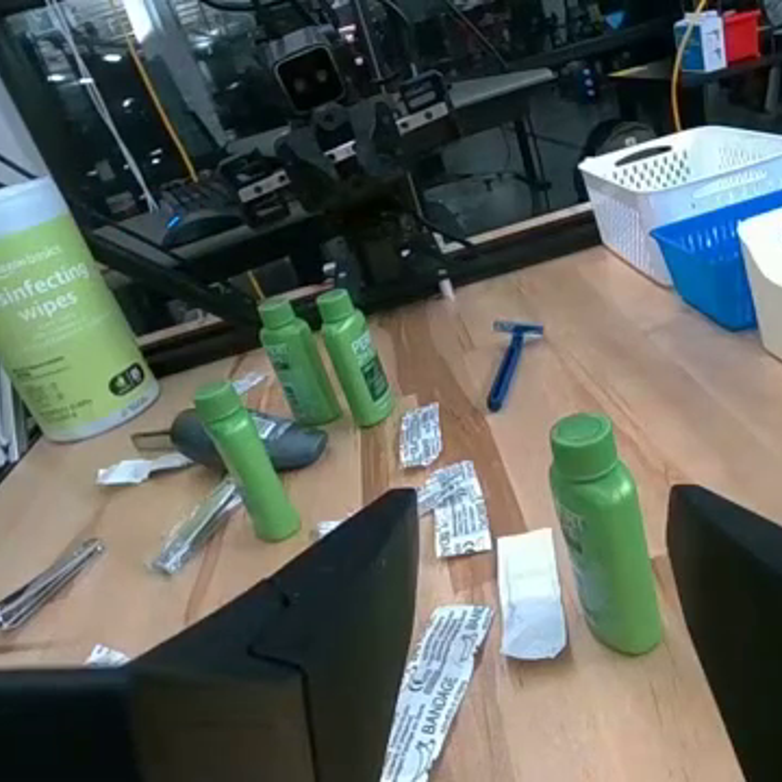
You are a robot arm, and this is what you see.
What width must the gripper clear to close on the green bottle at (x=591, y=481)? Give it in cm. 2.8 centimeters
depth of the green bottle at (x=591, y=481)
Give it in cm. 25.1 centimeters
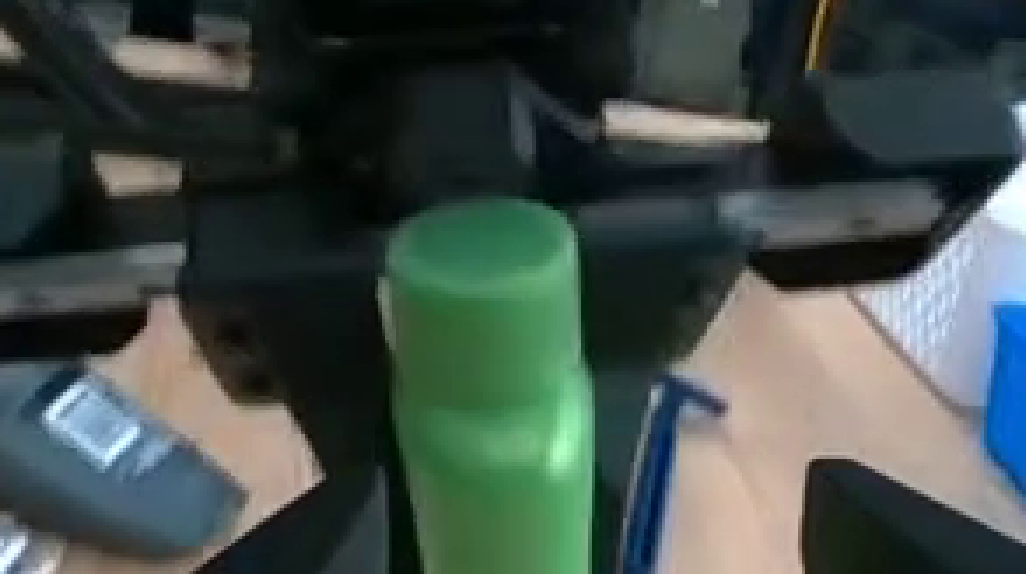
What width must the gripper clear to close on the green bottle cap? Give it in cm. 2.1 centimeters
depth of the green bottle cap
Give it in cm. 12.5 centimeters
